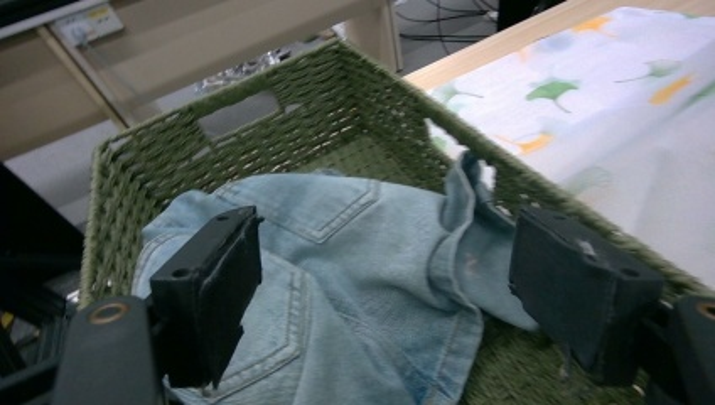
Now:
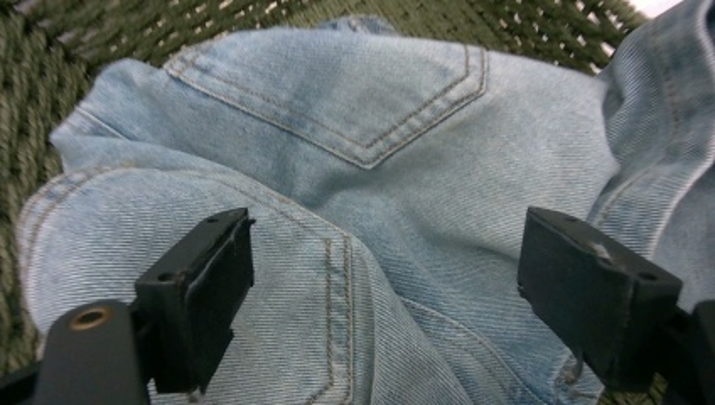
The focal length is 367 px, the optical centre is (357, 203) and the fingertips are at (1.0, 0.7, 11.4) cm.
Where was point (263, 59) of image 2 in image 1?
[266, 187]
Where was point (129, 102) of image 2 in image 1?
[189, 212]
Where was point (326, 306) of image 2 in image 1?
[288, 306]
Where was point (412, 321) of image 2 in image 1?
[343, 324]
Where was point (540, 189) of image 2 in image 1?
[408, 246]
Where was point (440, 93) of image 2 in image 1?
[355, 201]
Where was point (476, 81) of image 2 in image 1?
[372, 194]
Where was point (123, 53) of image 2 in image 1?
[180, 193]
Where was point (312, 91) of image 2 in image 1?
[291, 202]
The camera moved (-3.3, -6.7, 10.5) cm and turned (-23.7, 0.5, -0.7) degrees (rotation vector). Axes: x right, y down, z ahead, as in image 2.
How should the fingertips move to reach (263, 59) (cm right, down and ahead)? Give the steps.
Match in image 1: (266, 187)
Lens distortion: small
Without the rotation = (266, 187) rotated by (23.7, -0.5, 0.7) degrees = (253, 21)
Parallax in y = 21 − 59 = -38 px
Pixels from centre = 21 − 203 = -182 px
Depth = (focal length × move down − pixels from centre × move ahead) ÷ parallax = (367 × (-6.7) − (-182) × 10.5) ÷ (-38) = (-2458.9 − (-1911)) ÷ (-38) = -547.9 ÷ (-38) = 14.4 cm
Right of the camera = (x − centre x) × depth ÷ focal length = (263 − 357) × 14.4 ÷ 367 = -3.7 cm
Down from the camera = (y − centre y) × depth ÷ focal length = (59 − 203) × 14.4 ÷ 367 = -5.7 cm
Offset = (right, down, depth) − fingertips = (-3.7, -5.7, 14.4) − (1.0, 0.7, 11.4) = (-4.7, -6.4, 3.0) cm
Between the fingers? no
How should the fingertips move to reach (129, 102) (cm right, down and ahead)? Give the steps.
Match in image 1: (189, 212)
Lens distortion: small
Without the rotation = (189, 212) rotated by (23.7, -0.5, 0.7) degrees = (172, 50)
Parallax in y = 50 − 102 = -52 px
Pixels from centre = 50 − 203 = -153 px
Depth = (focal length × move down − pixels from centre × move ahead) ÷ parallax = (367 × (-6.7) − (-153) × 10.5) ÷ (-52) = (-2458.9 − (-1606.5)) ÷ (-52) = -852.4 ÷ (-52) = 16.4 cm
Right of the camera = (x − centre x) × depth ÷ focal length = (129 − 357) × 16.4 ÷ 367 = -10.2 cm
Down from the camera = (y − centre y) × depth ÷ focal length = (102 − 203) × 16.4 ÷ 367 = -4.5 cm
Offset = (right, down, depth) − fingertips = (-10.2, -4.5, 16.4) − (1.0, 0.7, 11.4) = (-11.2, -5.2, 5.0) cm
Between the fingers? no
